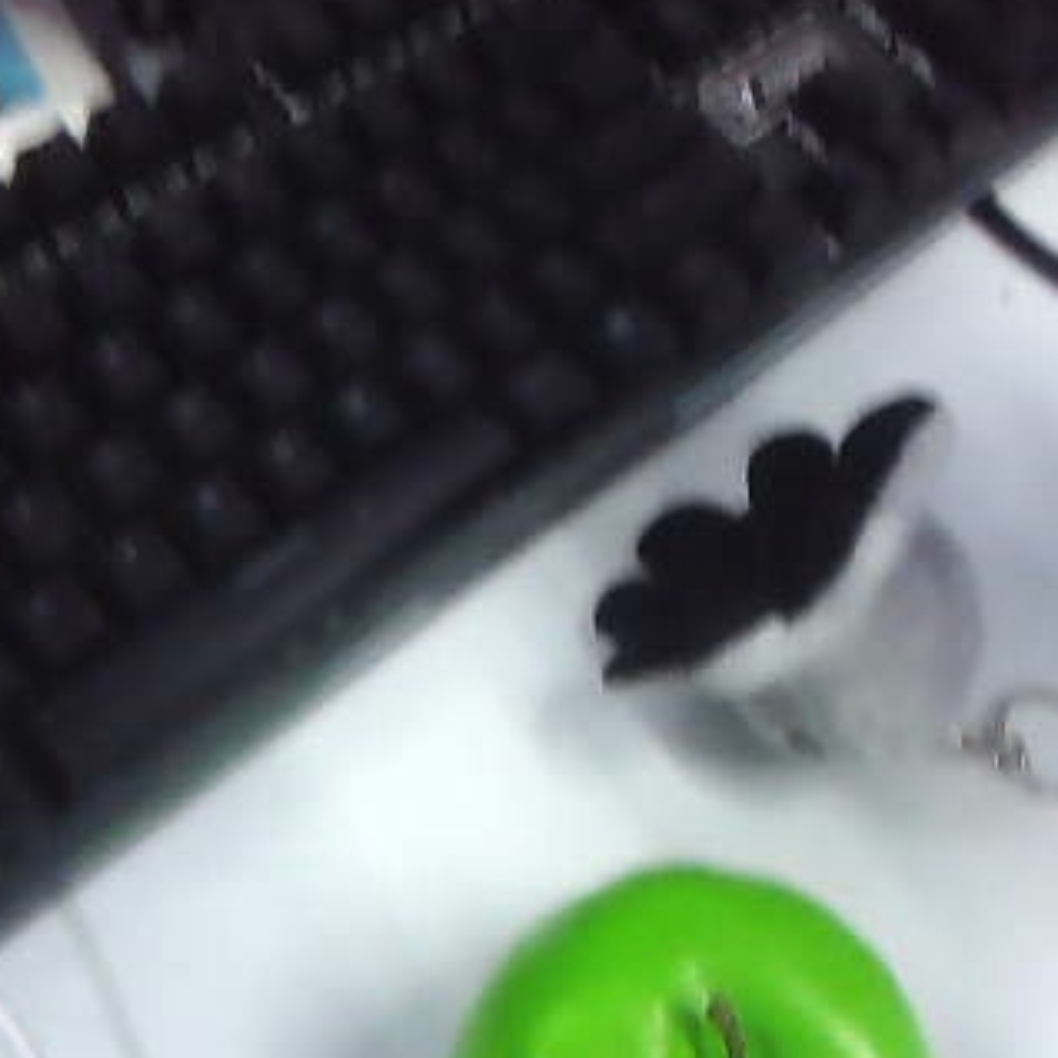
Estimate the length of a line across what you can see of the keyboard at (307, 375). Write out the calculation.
Actual span ≈ 13.0 cm
Edges: (153, 96), (432, 600)
Span in pixels = sqrt((432 - 153)^2 + (600 - 96)^2) = 576 px
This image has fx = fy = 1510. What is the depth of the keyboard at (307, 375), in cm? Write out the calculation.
Depth = focal length * actual span / span in pixels = 1510 * 13.0 / 576 = 34.1 cm
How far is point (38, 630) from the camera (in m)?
0.283
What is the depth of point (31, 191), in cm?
32.4
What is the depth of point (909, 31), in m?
0.390
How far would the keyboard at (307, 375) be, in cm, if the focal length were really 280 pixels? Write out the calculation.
Depth = focal length * actual span / span in pixels = 280 * 13.0 / 576 = 6.3 cm
